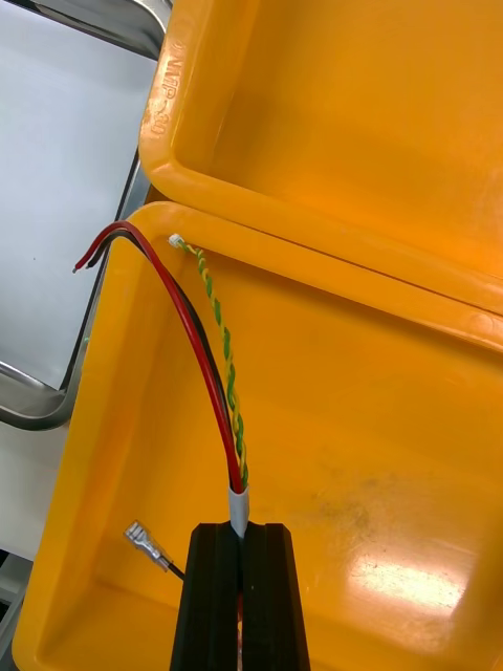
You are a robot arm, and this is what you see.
| the spot at pixel <117, 618> or the spot at pixel <94, 116> in front | the spot at pixel <94, 116> |
| Distance (the spot at pixel <388, 26>, the spot at pixel <97, 62>) | 16 centimeters |
| the spot at pixel <97, 62> z distance from camera | 23 centimeters |
| the spot at pixel <300, 329>–the spot at pixel <62, 121> distance | 19 centimeters |
